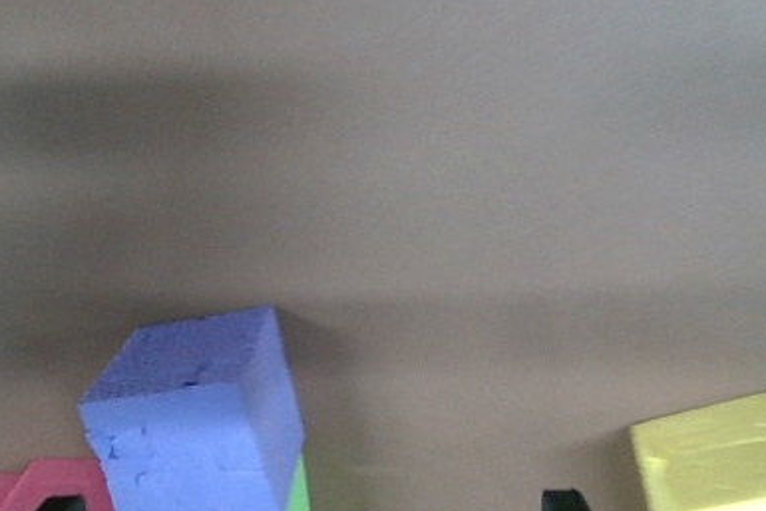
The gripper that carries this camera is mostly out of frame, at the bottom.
tool tip to the purple block @ (193, 422) along axis: 9 centimeters.
the yellow block @ (765, 508) vertical displacement from fingertip boresight, wrist camera: 5 centimeters down.
the yellow block @ (765, 508) forward separation from the gripper tips along the gripper's axis: 9 centimeters.
